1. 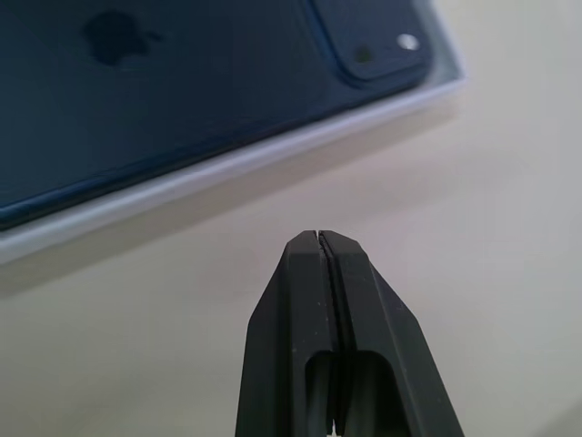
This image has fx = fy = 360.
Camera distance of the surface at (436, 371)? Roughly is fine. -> roughly 6 cm
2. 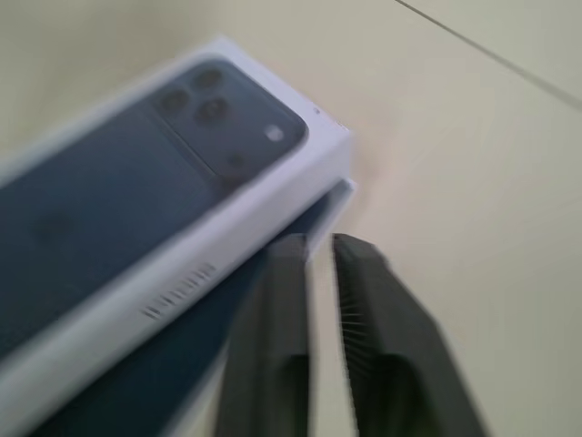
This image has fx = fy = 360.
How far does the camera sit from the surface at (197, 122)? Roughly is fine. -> roughly 14 cm
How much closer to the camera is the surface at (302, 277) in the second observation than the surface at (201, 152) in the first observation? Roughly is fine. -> 4 cm
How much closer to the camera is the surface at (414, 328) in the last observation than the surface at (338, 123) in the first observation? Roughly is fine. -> 6 cm
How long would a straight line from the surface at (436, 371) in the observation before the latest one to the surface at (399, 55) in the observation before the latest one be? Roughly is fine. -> roughly 12 cm
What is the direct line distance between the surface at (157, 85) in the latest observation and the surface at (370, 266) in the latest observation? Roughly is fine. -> roughly 12 cm
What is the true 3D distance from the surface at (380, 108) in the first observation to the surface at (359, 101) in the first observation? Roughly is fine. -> roughly 1 cm
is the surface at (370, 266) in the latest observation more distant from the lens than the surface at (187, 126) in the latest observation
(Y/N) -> N
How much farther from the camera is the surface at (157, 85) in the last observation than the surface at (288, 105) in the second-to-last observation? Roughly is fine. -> 3 cm
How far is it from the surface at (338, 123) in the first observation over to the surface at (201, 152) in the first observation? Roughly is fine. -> roughly 5 cm
